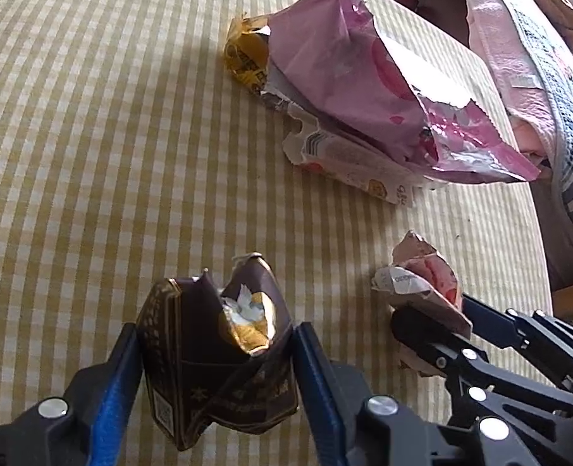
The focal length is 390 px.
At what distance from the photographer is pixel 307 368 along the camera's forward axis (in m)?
0.097

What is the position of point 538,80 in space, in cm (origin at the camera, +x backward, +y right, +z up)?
(-46.2, 38.9, 22.1)

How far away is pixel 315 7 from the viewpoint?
14.9 cm

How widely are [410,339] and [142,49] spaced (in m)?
0.204

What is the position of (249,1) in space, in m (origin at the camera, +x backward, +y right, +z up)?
(-0.239, -0.020, 0.162)

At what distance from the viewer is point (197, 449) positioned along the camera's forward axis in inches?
5.34

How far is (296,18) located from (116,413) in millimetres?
165

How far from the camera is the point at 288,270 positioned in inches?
7.21

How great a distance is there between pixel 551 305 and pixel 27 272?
1.358 ft

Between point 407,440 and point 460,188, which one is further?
point 460,188

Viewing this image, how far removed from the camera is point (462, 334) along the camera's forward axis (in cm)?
16.9

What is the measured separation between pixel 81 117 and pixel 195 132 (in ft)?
0.184

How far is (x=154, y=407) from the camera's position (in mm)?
111

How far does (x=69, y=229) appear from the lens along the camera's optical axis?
0.457 feet

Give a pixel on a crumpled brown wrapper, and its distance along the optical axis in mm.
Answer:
[222,351], 93 mm

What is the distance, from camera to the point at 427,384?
0.674 ft

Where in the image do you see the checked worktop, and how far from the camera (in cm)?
(33, 154), 14.0 cm

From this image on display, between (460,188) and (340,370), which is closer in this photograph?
(340,370)

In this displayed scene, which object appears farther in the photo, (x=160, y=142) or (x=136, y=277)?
(x=160, y=142)
